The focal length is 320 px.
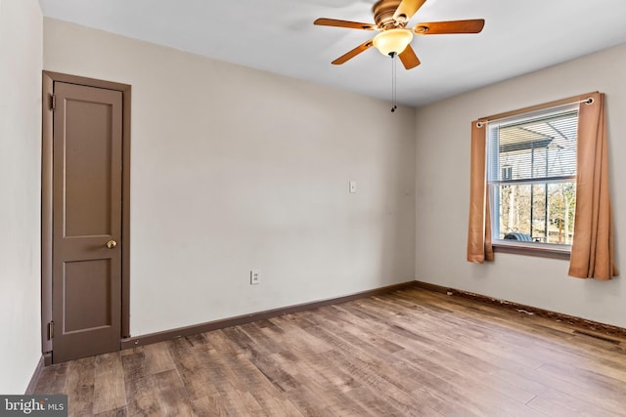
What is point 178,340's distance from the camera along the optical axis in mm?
2705

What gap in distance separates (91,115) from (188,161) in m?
0.75

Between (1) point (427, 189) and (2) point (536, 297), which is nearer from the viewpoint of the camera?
(2) point (536, 297)

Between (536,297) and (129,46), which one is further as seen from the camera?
(536,297)

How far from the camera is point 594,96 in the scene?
288cm

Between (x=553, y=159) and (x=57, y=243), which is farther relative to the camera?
(x=553, y=159)

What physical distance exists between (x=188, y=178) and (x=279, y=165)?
3.01ft

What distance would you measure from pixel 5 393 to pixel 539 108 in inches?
176

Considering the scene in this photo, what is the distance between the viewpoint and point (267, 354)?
2.46 metres

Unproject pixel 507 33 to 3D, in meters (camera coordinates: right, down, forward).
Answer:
(1.53, -1.38, 2.54)

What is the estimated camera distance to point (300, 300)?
349 cm

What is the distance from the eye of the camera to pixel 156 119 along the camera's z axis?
267cm

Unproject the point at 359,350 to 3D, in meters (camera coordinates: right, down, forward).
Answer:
(0.36, 1.11, 2.54)

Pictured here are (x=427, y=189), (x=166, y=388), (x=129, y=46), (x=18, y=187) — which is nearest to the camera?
(x=18, y=187)

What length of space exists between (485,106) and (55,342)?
4.61 m

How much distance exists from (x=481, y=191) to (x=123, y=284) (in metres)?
3.71

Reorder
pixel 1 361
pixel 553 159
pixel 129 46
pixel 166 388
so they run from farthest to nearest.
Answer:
pixel 553 159 → pixel 129 46 → pixel 166 388 → pixel 1 361

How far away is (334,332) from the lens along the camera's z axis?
2902 mm

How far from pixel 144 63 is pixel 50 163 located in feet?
3.46

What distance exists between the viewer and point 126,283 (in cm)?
253

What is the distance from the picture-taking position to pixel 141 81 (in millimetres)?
2627

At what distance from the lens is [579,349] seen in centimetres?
253

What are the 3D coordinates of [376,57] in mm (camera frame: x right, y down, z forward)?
(574, -1380, 2945)
